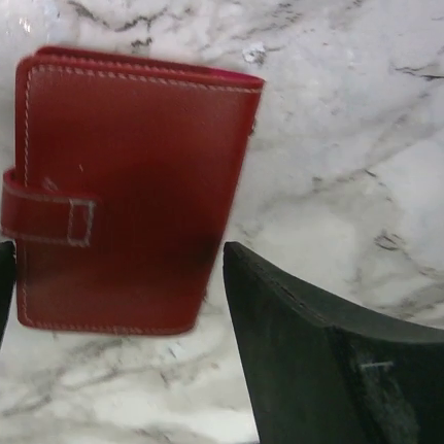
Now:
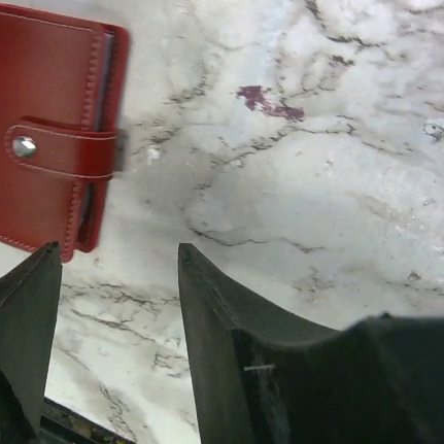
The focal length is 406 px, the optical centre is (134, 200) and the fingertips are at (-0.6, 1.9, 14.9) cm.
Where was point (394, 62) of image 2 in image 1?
[183, 20]
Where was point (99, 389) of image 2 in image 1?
[136, 434]
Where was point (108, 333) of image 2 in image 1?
[109, 386]
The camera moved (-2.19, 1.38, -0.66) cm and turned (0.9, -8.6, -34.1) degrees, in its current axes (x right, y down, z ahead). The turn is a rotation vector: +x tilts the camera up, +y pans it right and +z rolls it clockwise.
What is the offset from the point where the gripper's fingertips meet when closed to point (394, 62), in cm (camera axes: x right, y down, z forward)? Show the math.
Same point in image 1: (183, 20)
Lens distortion: small
Without the rotation = (183, 20) rotated by (-0.9, 8.6, 34.1) degrees = (339, 98)
Shift in x = 339 - 394 = -55 px
Pixels from centre = 339 - 134 = 205 px
Depth = (focal length · move right - pixels from centre · move ahead) / shift = (406 · (-2.19) - 205 · (-0.66)) / (-55) = (-889.14 - (-135.3)) / (-55) = -753.84 / (-55) = 13.7 cm
Right of the camera ≈ 8.9 cm
Down from the camera ≈ -4.8 cm
Offset = (right, down, depth) - fingertips = (8.9, -4.8, 13.7) - (-0.6, 1.9, 14.9) = (9.5, -6.7, -1.2) cm
Is that point where the fingertips would close? no
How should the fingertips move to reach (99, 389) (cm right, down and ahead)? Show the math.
Same point in image 1: (136, 434)
Lens distortion: small
Without the rotation = (136, 434) rotated by (-0.9, 8.6, 34.1) degrees = (60, 417)
Shift in x = 60 - 99 = -39 px
Pixels from centre = 60 - 134 = -74 px
Depth = (focal length · move right - pixels from centre · move ahead) / shift = (406 · (-2.19) - (-74) · (-0.66)) / (-39) = (-889.14 - 48.84) / (-39) = -937.98 / (-39) = 24.1 cm
Right of the camera = (x - centre x) · depth / focal length = (99 - 134) · 24.1 / 406 = -2.1 cm
Down from the camera = (y - centre y) · depth / focal length = (389 - 200) · 24.1 / 406 = 11.2 cm
Offset = (right, down, depth) - fingertips = (-2.1, 11.2, 24.1) - (-0.6, 1.9, 14.9) = (-1.5, 9.3, 9.2) cm
Is that point where the fingertips would close? no
